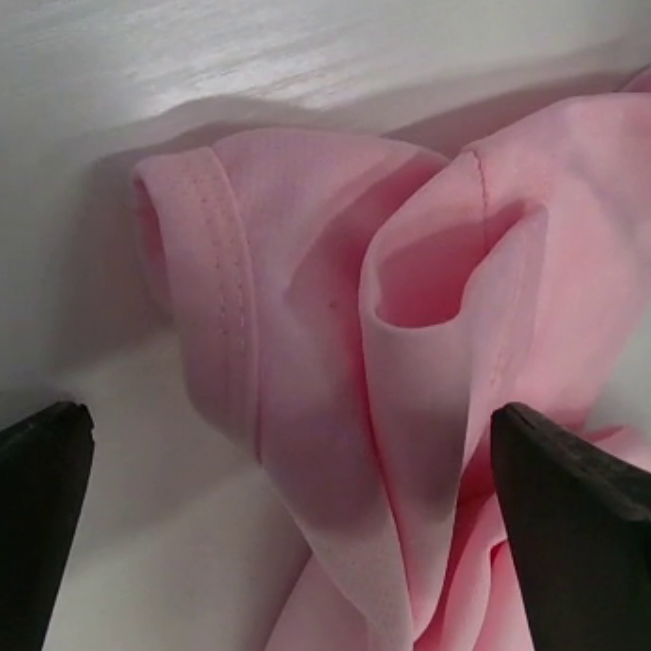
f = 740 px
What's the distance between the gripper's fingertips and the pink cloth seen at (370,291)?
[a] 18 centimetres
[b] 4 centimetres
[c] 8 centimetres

[b] 4 centimetres

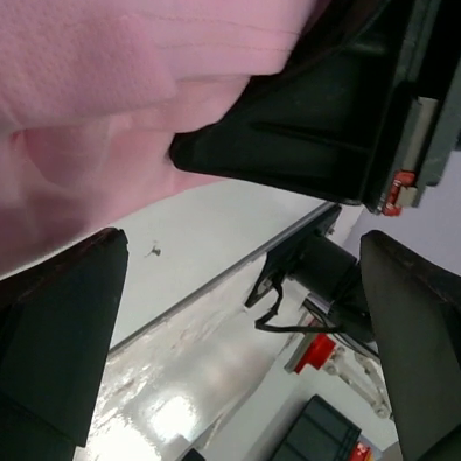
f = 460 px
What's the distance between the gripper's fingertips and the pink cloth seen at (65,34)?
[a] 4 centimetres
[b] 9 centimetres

[b] 9 centimetres

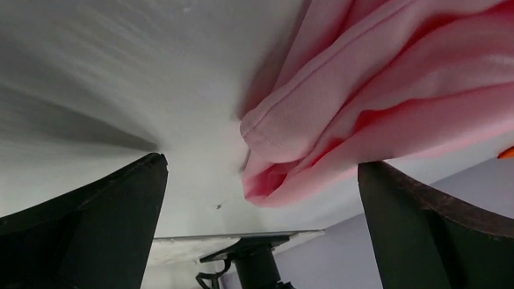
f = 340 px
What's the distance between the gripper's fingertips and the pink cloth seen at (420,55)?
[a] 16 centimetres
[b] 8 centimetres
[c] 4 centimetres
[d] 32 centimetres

[b] 8 centimetres

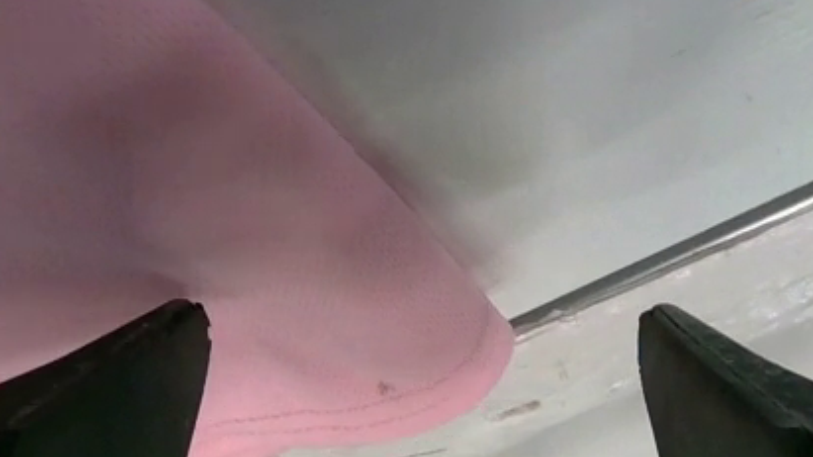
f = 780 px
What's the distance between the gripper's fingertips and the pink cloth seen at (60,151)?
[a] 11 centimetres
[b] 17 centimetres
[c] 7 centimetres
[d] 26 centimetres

[c] 7 centimetres

